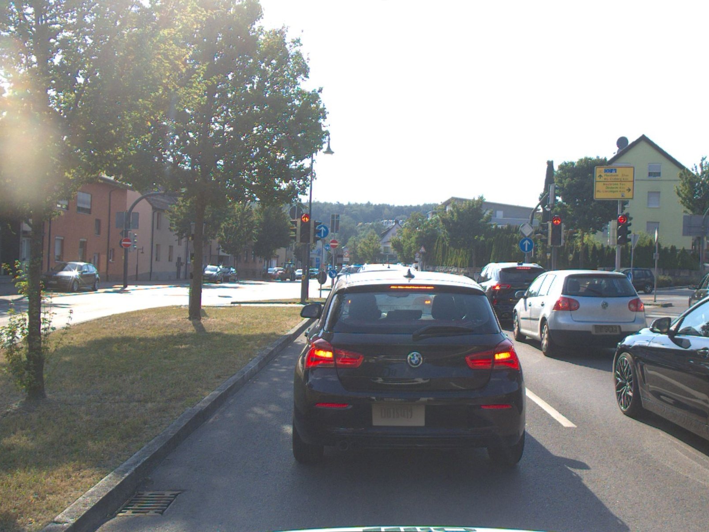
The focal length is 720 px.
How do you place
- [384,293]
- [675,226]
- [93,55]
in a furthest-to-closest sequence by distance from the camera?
[675,226], [93,55], [384,293]

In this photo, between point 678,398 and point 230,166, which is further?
point 230,166

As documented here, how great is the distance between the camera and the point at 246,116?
51.8 feet

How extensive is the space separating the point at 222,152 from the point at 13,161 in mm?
8197

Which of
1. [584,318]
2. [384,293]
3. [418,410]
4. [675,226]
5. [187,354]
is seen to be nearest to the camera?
[418,410]

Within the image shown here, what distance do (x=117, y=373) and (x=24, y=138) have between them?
3.59 m

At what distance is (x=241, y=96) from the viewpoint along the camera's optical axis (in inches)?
626

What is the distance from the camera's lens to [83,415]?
646 centimetres

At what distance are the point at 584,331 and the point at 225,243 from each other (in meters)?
67.1

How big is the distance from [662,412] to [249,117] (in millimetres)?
10456

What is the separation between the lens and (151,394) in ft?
25.0

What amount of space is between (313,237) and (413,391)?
955 inches

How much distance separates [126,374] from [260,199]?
370 inches

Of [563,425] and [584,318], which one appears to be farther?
[584,318]

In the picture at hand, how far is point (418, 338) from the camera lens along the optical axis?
4.85m

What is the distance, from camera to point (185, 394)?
758 cm

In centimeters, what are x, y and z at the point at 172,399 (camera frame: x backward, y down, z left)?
(-740, 130, 186)

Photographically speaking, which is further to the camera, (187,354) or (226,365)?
(187,354)

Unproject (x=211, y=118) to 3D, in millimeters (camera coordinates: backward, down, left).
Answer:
(-16109, -3147, 3190)

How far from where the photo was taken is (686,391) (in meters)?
7.81

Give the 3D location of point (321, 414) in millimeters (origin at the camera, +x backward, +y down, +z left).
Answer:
(-4867, 959, 225)

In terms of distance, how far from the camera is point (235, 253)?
78.1 metres

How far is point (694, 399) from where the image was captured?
7571mm
